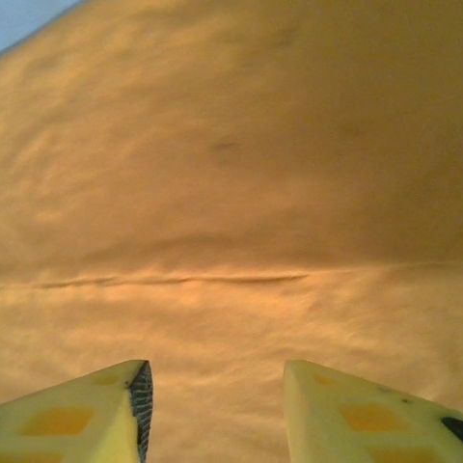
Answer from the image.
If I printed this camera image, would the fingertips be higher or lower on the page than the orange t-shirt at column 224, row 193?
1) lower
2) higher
1
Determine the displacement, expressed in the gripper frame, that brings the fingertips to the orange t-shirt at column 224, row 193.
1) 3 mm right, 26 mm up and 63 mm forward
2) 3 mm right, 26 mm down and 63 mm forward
1
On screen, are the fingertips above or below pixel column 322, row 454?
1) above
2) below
1
